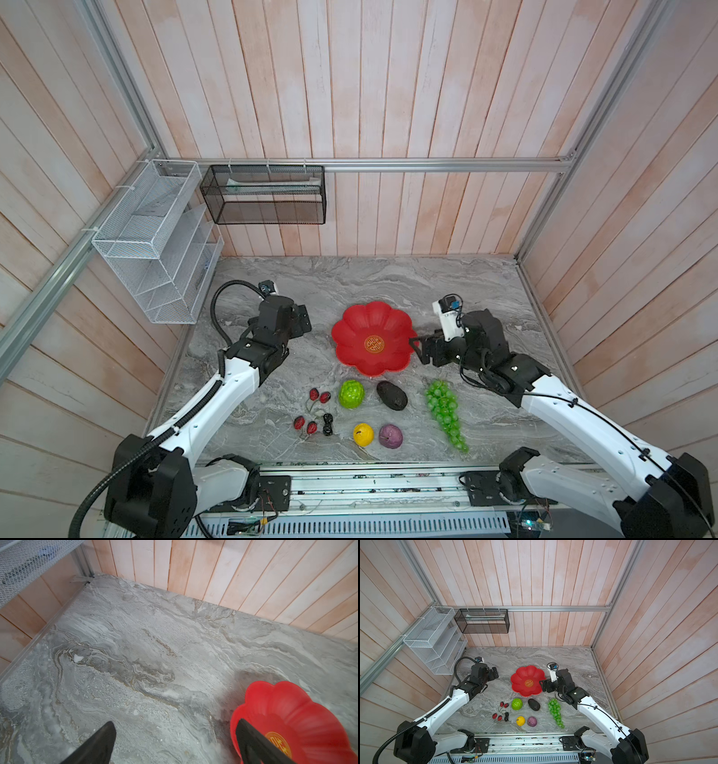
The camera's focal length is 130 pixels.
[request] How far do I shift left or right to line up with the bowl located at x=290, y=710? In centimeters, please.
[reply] 26.9 cm right.
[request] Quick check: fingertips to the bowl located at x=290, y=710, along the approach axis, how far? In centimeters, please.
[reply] 14.0 cm.
